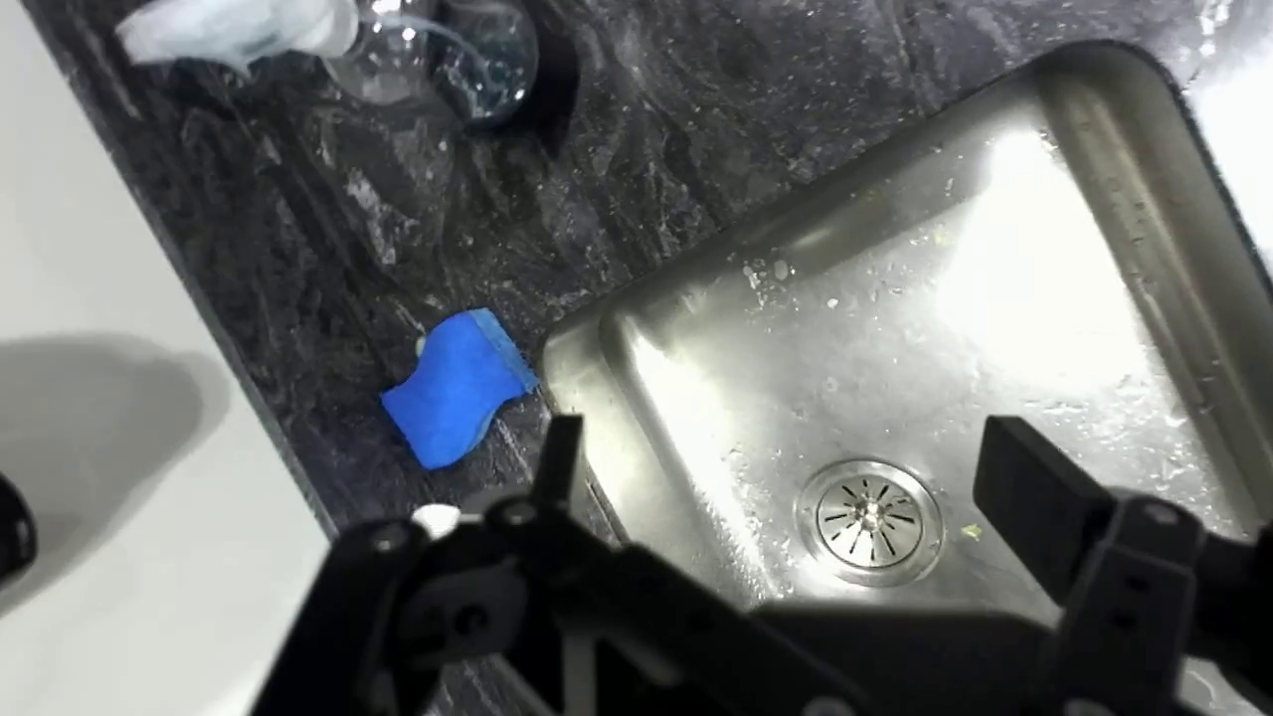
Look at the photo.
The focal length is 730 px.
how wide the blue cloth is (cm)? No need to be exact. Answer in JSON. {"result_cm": 7}
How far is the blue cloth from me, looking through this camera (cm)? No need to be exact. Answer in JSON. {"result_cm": 50}
